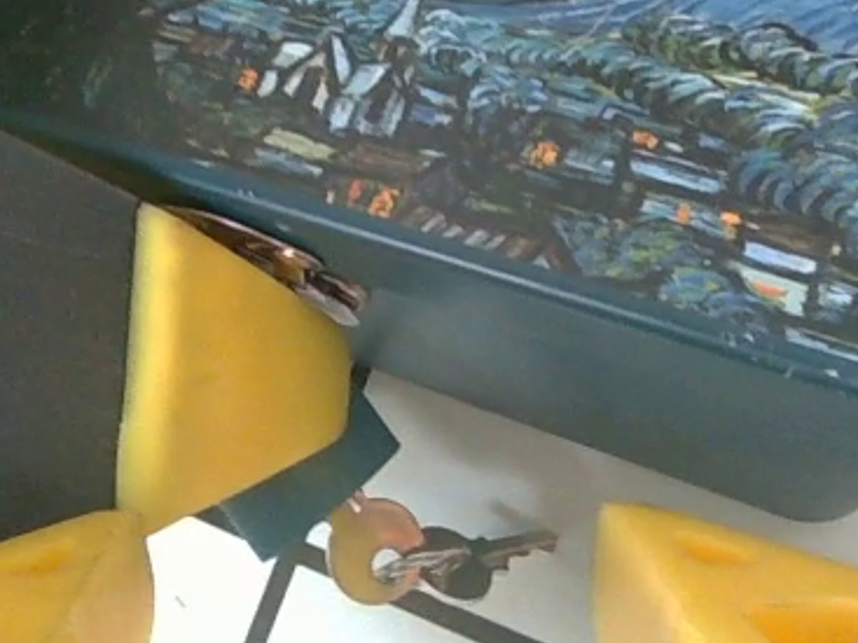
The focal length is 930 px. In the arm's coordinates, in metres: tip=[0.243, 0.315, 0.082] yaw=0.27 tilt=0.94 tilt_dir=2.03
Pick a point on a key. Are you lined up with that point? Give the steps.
Key: pixel (510, 545)
Spot straight below the gripper: (479, 601)
Error right in the picture ~ 0.006 m
Error up in the picture ~ 0.009 m
Picture right, in the arm's axes = (cos(yaw), sin(yaw)) = (cos(0.27), sin(0.27)) = (0.964, 0.267)
Picture up, in the arm's axes = (-sin(yaw), cos(yaw)) = (-0.267, 0.964)
Move = error right * picture right + error up * picture up = 0.006 * (0.964, 0.267) + 0.009 * (-0.267, 0.964) = (0.003, 0.010) m
Goal = tip + move = (0.243, 0.315) + (0.003, 0.010) = (0.246, 0.325) m
Length of the move = sqrt(0.003**2 + 0.010**2) = 0.010 m
Lined up (within 0.02 m)? 0.010 < 0.02, so yes
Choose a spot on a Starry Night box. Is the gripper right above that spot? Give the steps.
Starry Night box: pixel (585, 45)
Spot straight below the gripper: (479, 601)
Error right in the picture ~ 0.027 m
Error up in the picture ~ 0.054 m
Picture right, in the arm's axes = (cos(yaw), sin(yaw)) = (cos(0.27), sin(0.27)) = (0.964, 0.267)
Picture up, in the arm's axes = (-sin(yaw), cos(yaw)) = (-0.267, 0.964)
Move = error right * picture right + error up * picture up = 0.027 * (0.964, 0.267) + 0.054 * (-0.267, 0.964) = (0.012, 0.059) m
Goal = tip + move = (0.243, 0.315) + (0.012, 0.059) = (0.255, 0.374) m
Length of the move = sqrt(0.012**2 + 0.059**2) = 0.060 m
Lined up (within 0.02 m)? 0.060 >= 0.02, so no
